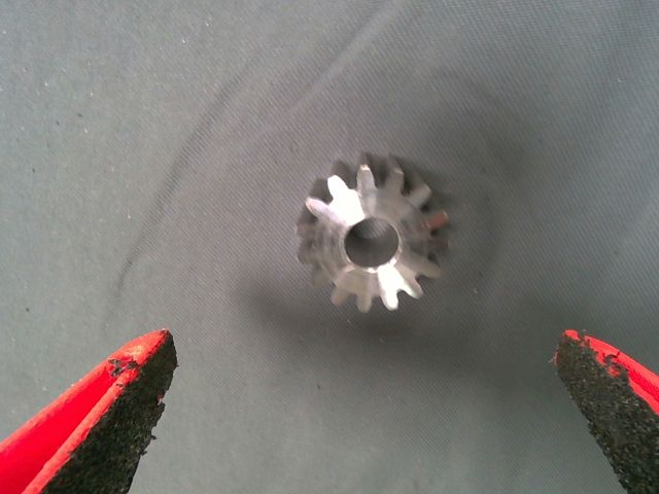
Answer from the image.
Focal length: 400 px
Is it point column 393, row 181 or point column 449, row 387 that's farther from the camera?
point column 449, row 387
From the camera, how far is point column 394, row 401 (cm)? Digits only.
15.9
Give me the range from the camera to point column 173, row 33. (Unit: cm) Digits only.
11.4
how far point column 331, row 407 from point column 509, row 130
(Unit: cm) Digits only.
12.1
Determine whether point column 331, row 407 is located at a distance greater than 9.4 cm from the camera.
Yes.
